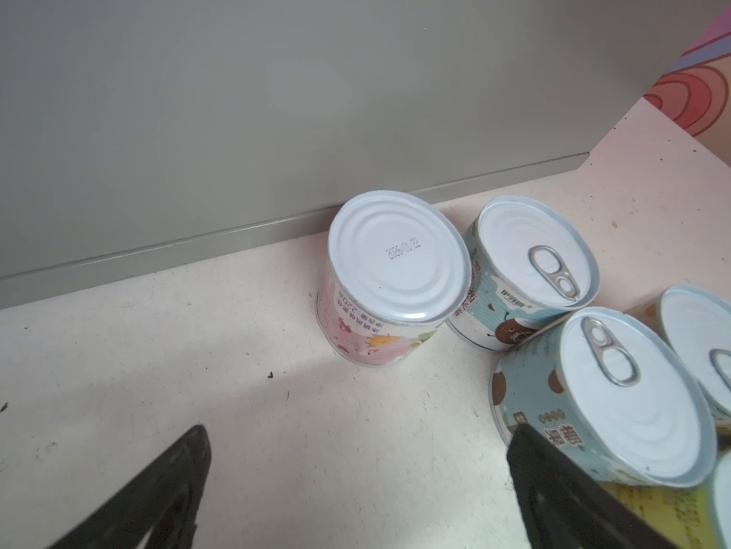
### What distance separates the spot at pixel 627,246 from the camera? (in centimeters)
30.2 centimetres

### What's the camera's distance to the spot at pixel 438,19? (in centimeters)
13.8 centimetres

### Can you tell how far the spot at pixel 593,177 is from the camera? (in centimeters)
35.0 centimetres

